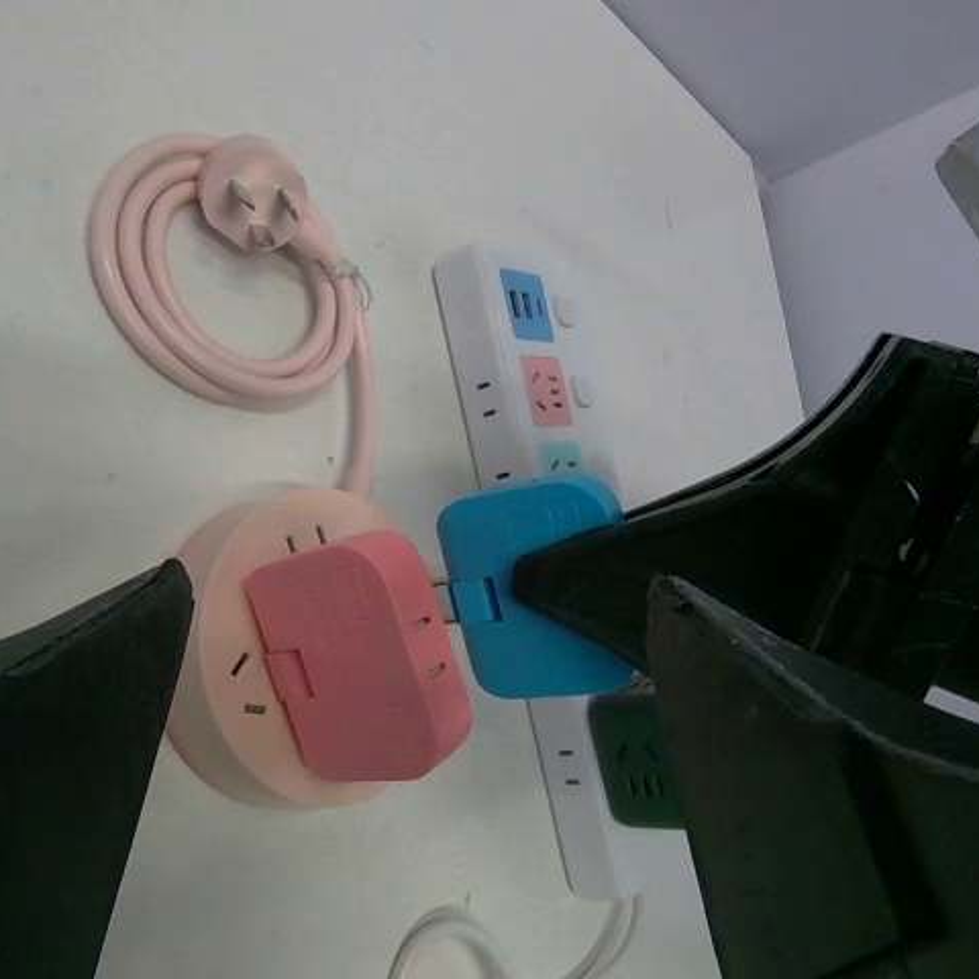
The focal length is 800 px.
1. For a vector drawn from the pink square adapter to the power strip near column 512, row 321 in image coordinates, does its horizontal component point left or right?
right
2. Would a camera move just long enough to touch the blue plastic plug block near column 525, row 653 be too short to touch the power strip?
yes
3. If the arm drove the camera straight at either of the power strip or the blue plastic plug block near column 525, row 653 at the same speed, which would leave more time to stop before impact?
the power strip
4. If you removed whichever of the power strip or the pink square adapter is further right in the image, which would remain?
the pink square adapter
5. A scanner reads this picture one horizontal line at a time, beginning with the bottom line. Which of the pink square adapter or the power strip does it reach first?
the pink square adapter
